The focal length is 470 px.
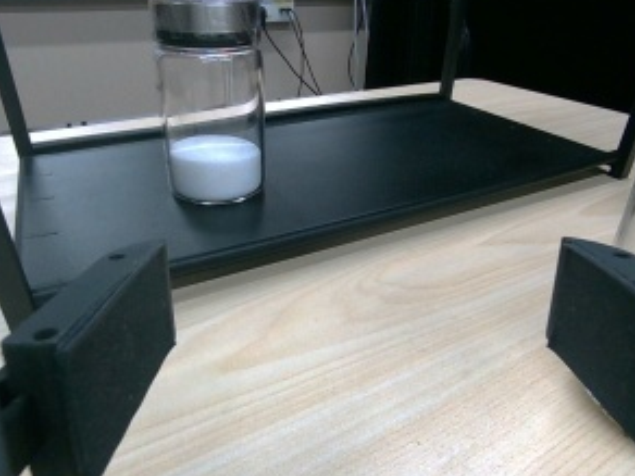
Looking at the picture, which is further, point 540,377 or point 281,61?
point 281,61

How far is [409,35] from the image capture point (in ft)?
4.728

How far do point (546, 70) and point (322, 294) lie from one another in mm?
1225

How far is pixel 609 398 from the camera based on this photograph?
0.238ft

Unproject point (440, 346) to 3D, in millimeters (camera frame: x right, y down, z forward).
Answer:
(49, 43, 189)

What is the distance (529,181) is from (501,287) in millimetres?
112

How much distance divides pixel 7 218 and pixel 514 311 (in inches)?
11.08

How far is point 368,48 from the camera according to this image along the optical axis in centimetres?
149.6

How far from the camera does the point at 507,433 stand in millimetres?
154

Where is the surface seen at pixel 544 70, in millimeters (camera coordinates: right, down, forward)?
(587, -433, 1196)

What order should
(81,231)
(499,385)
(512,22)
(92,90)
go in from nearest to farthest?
(499,385), (81,231), (512,22), (92,90)

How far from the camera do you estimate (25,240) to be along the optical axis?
231mm

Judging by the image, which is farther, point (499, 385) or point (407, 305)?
point (407, 305)

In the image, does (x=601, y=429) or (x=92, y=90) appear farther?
(x=92, y=90)

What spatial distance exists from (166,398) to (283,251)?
9.5cm

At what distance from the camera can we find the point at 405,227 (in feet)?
0.901

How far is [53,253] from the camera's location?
22.3 centimetres

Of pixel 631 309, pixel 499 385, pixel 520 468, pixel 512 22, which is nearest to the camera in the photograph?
pixel 631 309

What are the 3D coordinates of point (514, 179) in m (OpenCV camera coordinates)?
(0.127, -0.038, 0.302)

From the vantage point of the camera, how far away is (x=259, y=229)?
0.251 metres

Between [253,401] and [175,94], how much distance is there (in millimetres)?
161

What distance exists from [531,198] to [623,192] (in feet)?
0.234

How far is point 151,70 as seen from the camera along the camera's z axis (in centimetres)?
152.7
